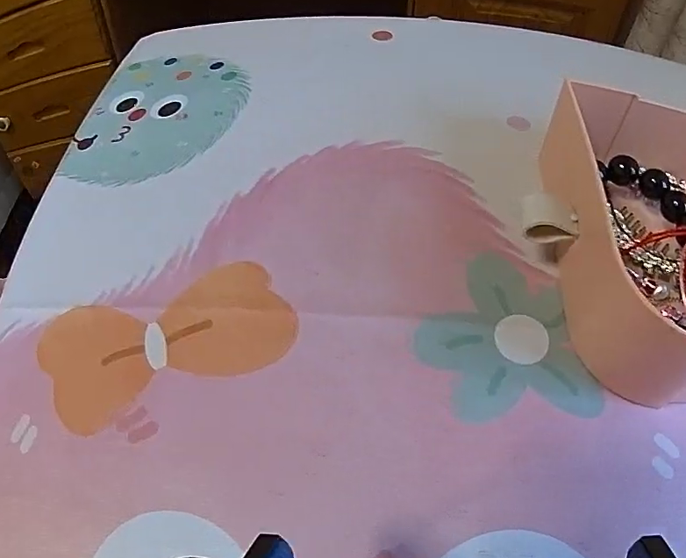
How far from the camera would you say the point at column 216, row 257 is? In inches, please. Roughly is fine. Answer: 9 in
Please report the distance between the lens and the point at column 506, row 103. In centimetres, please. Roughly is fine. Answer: 27 cm
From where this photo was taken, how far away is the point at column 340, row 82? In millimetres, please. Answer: 287 mm
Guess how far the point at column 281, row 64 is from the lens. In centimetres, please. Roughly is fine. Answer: 30 cm
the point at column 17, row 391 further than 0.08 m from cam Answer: yes
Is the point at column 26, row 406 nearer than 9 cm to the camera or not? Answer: no
